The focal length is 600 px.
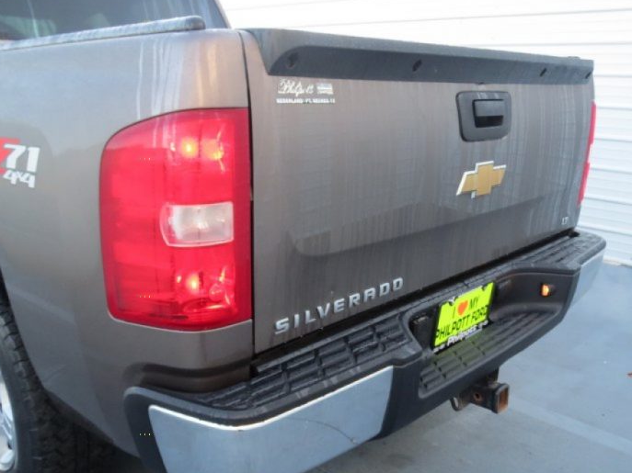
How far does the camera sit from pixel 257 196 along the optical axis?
1489mm

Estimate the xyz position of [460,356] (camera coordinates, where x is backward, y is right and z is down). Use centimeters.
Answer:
(-213, 52, 43)

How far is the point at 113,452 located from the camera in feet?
7.13

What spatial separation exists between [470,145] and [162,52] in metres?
1.11

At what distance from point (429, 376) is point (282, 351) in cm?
58

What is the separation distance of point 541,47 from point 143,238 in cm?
471

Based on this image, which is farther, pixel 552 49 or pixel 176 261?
pixel 552 49

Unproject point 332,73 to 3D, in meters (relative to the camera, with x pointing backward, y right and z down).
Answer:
(-1.63, 0.05, -0.44)

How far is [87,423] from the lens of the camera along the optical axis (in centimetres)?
174

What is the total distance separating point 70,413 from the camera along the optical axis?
179 cm

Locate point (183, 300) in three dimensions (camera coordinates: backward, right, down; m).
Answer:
(-1.46, -0.32, 0.16)

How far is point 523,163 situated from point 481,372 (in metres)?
0.85

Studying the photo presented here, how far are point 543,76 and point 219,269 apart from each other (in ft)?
5.44

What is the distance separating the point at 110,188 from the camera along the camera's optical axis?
56.8 inches

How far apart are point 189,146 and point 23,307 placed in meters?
0.80

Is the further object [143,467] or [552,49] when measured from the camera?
[552,49]

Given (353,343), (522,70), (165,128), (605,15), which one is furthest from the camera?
(605,15)

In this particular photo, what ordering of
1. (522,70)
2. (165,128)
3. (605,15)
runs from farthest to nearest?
(605,15)
(522,70)
(165,128)

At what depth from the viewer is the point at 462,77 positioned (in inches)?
79.9

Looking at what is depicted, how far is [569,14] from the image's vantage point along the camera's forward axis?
4933 mm

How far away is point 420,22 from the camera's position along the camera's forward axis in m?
5.85

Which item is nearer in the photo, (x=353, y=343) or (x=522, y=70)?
(x=353, y=343)

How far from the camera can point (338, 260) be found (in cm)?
174
